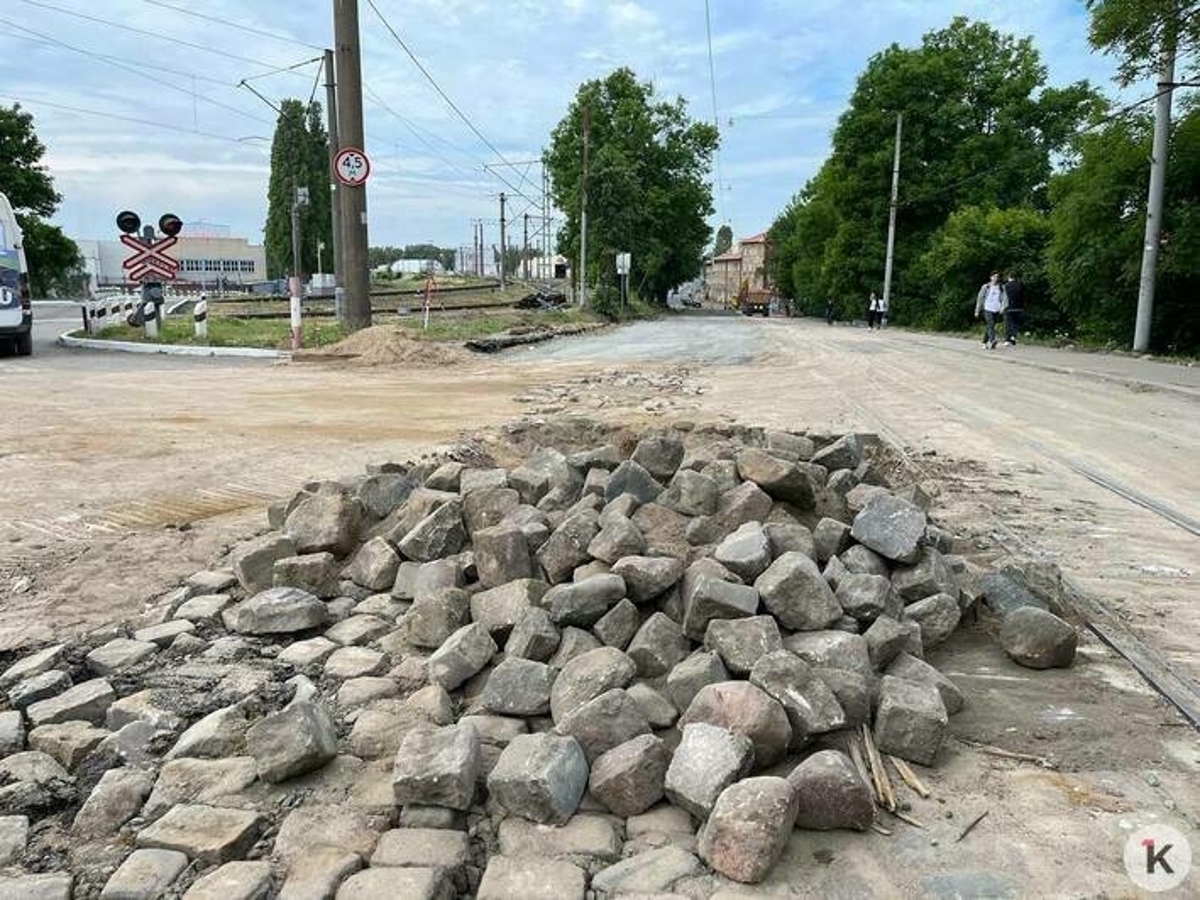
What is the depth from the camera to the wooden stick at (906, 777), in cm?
274.9
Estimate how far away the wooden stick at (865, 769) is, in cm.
275.4
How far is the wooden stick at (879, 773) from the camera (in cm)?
272.9
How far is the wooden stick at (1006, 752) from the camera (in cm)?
289.8
